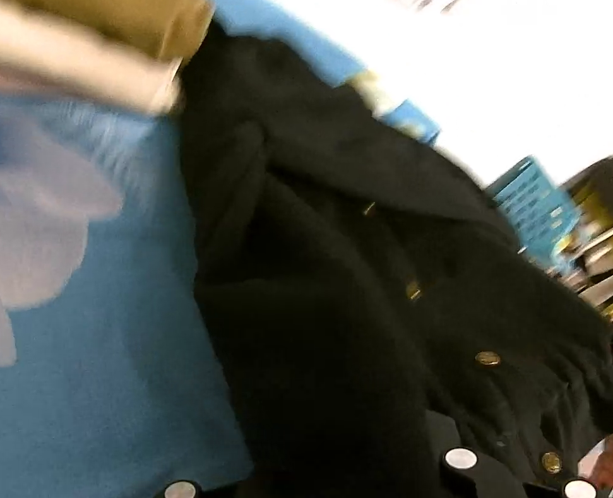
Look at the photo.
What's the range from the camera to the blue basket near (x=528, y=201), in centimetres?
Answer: 89.3 cm, roughly.
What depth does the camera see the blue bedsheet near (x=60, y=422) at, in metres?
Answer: About 0.112 m.
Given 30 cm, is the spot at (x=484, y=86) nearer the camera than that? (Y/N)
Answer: N.
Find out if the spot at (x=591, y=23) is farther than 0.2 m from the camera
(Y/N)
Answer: Y.
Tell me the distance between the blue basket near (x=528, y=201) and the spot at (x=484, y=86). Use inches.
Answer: I'd say 16.5 in.
